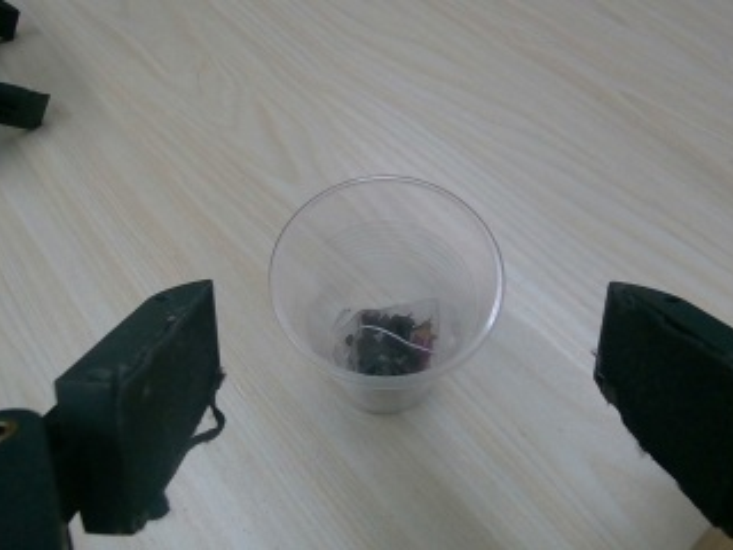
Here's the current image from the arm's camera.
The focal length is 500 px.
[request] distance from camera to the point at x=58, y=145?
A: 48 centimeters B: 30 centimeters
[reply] B: 30 centimeters
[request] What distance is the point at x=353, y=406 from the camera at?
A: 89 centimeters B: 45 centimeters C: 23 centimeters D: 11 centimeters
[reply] C: 23 centimeters
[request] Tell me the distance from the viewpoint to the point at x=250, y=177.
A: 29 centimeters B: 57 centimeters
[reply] A: 29 centimeters
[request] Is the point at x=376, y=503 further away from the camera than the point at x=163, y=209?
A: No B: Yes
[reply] A: No
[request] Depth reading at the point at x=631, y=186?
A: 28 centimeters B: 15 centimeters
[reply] A: 28 centimeters
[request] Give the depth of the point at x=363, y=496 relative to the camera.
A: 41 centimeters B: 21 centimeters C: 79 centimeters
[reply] B: 21 centimeters
